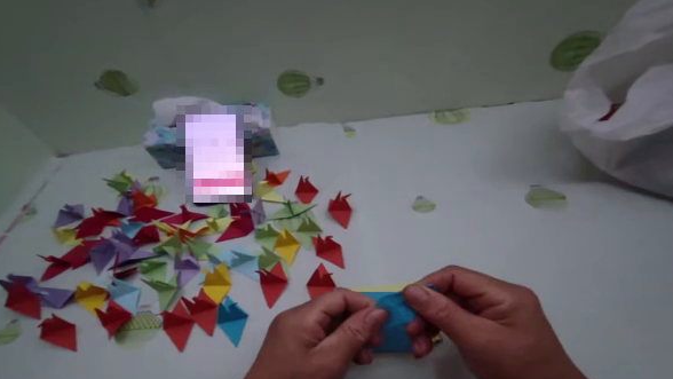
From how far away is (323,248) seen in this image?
0.371m

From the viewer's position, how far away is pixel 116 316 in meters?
0.319

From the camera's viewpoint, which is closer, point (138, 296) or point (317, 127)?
point (138, 296)

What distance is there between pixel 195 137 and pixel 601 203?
1.598 feet

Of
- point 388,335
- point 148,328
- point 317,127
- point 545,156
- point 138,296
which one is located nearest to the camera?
point 388,335

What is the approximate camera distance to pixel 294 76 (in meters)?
0.547

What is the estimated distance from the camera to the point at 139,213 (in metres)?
0.449

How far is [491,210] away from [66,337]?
18.49 inches

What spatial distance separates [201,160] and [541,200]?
0.413m

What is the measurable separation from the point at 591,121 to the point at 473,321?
0.294 metres

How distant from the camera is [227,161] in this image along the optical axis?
1.534ft

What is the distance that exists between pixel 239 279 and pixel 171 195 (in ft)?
0.704

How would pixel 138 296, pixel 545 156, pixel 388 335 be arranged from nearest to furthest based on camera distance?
1. pixel 388 335
2. pixel 138 296
3. pixel 545 156

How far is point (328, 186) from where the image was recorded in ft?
1.527

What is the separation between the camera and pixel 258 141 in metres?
0.501

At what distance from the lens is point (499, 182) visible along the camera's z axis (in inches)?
17.55

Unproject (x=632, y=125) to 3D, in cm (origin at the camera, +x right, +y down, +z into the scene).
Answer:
(27.2, -7.5, 35.7)

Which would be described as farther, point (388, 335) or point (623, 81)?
point (623, 81)

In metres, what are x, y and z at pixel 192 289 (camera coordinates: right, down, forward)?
(-0.148, 0.134, 0.342)

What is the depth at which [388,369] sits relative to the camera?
0.851 feet

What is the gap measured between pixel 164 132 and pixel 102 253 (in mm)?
236

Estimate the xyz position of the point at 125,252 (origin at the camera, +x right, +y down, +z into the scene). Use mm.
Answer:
(-237, 93, 381)

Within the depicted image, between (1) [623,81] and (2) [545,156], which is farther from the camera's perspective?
(2) [545,156]
